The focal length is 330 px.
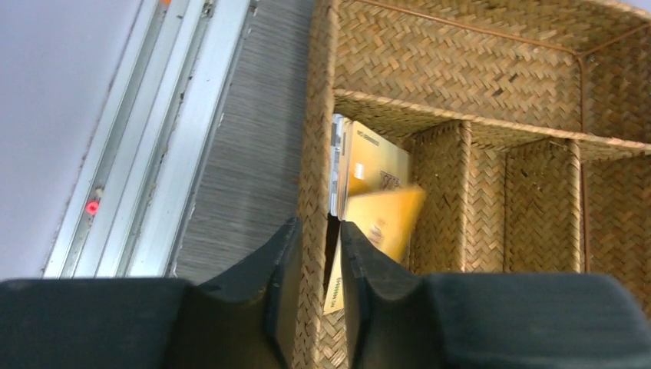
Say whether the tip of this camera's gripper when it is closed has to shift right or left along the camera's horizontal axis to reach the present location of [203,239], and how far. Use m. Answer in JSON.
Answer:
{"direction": "left", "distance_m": 0.074}

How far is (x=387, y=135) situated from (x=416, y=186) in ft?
0.137

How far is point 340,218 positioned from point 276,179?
6.8cm

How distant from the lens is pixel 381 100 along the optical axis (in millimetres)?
178

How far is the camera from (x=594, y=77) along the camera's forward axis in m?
0.286

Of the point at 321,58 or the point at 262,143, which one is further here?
the point at 262,143

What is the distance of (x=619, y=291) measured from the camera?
0.034m

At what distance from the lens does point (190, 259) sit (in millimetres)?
206

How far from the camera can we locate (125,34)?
0.800 ft

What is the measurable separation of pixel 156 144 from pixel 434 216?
19.0cm

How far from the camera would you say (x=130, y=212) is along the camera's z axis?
0.697 ft

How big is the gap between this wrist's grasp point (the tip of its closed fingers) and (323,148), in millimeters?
42

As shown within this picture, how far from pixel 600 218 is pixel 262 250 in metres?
0.300

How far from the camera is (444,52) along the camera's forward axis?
26.3 cm

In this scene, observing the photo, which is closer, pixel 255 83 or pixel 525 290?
pixel 525 290

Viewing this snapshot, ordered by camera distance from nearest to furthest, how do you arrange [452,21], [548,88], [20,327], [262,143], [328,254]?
[20,327], [328,254], [262,143], [452,21], [548,88]

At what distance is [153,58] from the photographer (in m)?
0.239

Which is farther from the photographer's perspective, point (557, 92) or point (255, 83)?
point (557, 92)

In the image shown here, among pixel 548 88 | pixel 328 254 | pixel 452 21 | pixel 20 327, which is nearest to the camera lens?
pixel 20 327

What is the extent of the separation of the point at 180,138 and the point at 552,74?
31.2cm

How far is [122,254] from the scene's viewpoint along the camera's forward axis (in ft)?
0.680

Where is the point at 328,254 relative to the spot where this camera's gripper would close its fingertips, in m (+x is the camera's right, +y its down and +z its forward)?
(0.005, 0.018, 0.023)

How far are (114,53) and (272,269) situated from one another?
0.241m

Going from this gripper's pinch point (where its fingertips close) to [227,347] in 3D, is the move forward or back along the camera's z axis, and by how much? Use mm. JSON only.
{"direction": "back", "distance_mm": 103}

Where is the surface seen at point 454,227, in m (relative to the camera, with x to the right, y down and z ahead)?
(0.074, 0.025, 0.191)

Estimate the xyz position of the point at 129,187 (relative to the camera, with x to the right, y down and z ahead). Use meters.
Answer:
(-0.128, 0.002, 0.215)

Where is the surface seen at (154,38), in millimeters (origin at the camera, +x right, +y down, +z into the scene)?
(-126, -108, 242)
